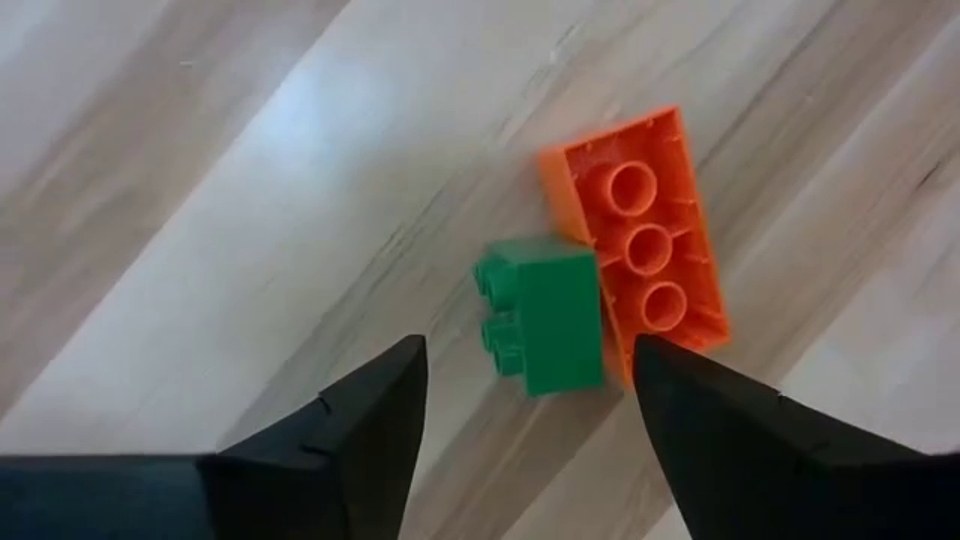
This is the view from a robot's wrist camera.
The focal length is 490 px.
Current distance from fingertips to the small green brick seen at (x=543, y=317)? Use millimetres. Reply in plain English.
I estimate 10 millimetres.
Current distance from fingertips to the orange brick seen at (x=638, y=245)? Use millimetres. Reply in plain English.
I estimate 44 millimetres.
